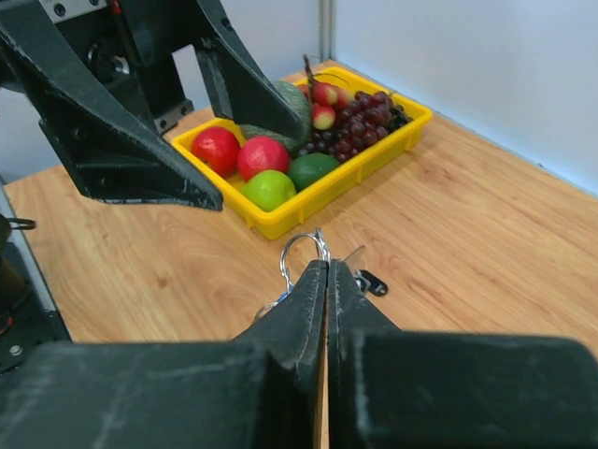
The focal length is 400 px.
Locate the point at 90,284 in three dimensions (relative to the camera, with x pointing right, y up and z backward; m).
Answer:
(-0.267, -0.077, -0.533)

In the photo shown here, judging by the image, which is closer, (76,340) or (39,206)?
(76,340)

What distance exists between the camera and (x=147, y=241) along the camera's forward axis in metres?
0.579

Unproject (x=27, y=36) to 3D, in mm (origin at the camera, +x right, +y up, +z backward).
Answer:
(-115, 80, -177)

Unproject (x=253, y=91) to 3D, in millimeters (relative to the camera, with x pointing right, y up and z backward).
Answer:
(-28, 84, -256)

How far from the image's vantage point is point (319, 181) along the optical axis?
1.814 feet

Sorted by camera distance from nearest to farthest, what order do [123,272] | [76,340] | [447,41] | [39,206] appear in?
[76,340], [123,272], [39,206], [447,41]

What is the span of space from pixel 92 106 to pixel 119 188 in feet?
0.174

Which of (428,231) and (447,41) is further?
(447,41)

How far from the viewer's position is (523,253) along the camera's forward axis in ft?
1.737

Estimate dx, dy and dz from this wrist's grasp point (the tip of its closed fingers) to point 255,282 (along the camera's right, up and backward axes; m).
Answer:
(-0.059, -0.057, -0.372)

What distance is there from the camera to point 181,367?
34 millimetres

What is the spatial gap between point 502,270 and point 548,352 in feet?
1.780

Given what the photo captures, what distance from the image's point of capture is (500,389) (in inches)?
1.21

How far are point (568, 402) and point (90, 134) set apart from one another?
23.3cm

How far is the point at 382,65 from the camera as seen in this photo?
0.872m

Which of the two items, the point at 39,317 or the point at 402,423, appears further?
the point at 39,317

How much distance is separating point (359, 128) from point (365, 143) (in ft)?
0.086

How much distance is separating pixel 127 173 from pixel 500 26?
0.651 m

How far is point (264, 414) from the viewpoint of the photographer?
1.44 inches

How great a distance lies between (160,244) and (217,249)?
0.268 feet

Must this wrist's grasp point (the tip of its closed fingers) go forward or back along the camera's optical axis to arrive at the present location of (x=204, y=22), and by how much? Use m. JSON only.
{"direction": "forward", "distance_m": 0.094}

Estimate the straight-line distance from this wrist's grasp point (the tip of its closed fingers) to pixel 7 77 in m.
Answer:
0.237

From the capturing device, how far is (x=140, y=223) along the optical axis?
0.605 metres

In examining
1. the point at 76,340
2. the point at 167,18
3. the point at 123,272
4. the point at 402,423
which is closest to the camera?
the point at 402,423

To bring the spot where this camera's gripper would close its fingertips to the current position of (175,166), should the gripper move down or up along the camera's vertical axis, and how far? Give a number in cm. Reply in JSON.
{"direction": "up", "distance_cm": 4.5}

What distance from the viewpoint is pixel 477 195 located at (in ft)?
2.006
